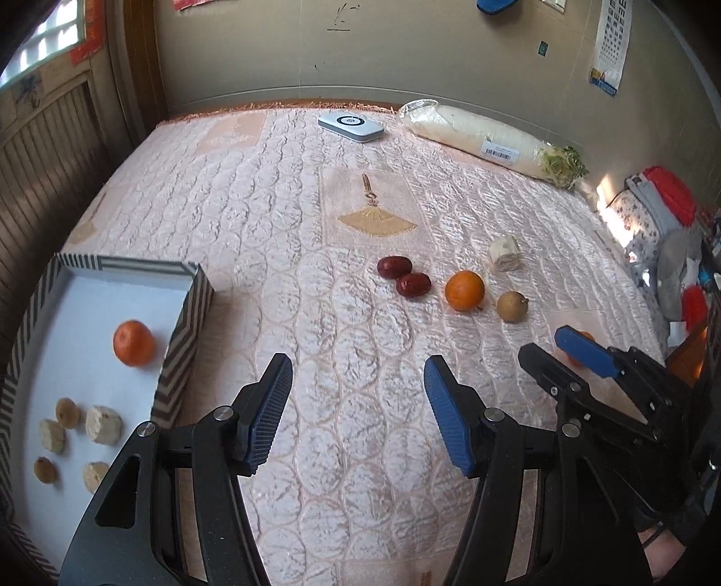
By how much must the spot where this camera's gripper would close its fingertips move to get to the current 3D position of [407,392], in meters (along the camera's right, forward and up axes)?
(0.034, 0.047, -0.031)

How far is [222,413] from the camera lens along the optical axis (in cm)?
7.6

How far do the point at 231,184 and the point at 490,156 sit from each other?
370 millimetres

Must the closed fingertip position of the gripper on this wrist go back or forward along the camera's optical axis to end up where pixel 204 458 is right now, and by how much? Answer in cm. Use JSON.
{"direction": "back", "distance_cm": 7.4}

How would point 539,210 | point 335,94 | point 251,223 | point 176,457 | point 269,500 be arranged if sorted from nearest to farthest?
point 176,457 → point 269,500 → point 251,223 → point 539,210 → point 335,94

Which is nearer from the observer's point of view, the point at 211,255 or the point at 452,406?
the point at 452,406

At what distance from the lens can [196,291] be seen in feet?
0.557

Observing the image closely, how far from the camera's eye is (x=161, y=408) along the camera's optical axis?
12.4 centimetres

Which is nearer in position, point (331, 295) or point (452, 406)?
point (452, 406)

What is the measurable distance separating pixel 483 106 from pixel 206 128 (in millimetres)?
720

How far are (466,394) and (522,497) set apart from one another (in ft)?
0.482

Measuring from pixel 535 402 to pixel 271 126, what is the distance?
19.30 inches

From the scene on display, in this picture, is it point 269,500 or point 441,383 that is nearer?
point 441,383

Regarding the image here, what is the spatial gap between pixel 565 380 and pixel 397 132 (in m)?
0.417

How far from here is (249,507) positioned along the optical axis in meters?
0.124

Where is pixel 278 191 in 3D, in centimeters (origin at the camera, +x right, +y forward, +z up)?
(-8.4, 27.8, 11.1)

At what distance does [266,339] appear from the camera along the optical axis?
0.188 metres

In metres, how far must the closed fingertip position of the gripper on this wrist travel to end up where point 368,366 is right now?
0.057

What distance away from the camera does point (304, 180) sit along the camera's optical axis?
29.2cm

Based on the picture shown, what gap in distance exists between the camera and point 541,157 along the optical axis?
0.322m

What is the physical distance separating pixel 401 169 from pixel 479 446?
33.0 centimetres

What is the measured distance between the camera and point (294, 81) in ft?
1.740

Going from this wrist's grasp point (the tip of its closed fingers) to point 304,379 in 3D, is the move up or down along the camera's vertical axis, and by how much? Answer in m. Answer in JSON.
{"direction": "down", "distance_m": 0.021}

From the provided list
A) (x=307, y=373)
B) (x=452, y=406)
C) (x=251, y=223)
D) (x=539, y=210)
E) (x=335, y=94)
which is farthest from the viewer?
(x=335, y=94)

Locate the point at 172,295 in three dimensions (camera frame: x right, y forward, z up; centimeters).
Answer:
(-15.3, 19.6, 0.0)

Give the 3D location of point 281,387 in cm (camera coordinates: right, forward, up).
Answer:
(-3.0, 10.3, -3.7)

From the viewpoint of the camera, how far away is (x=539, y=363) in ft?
0.457
